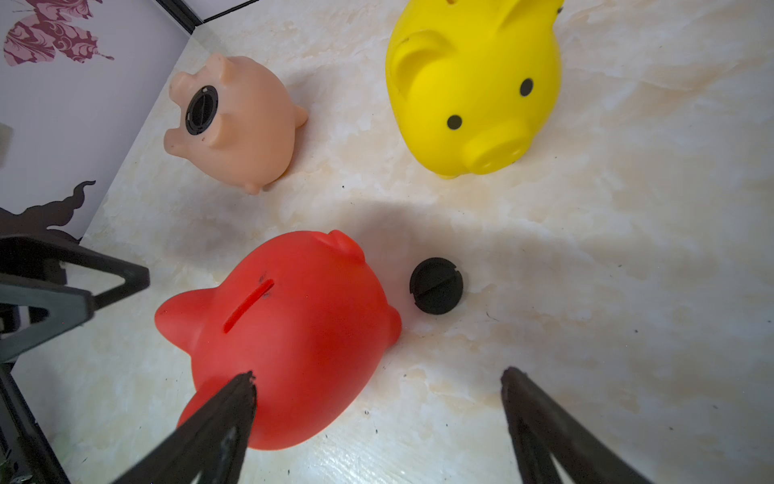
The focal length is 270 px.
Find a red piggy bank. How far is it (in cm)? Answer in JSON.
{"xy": [299, 320], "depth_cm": 11.9}
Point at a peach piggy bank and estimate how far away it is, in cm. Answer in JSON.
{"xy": [240, 116], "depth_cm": 23.4}
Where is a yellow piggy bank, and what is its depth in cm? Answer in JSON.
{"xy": [474, 63], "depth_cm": 13.5}
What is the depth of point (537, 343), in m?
0.162
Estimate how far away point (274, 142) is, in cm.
26.3
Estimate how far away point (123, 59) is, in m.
0.558
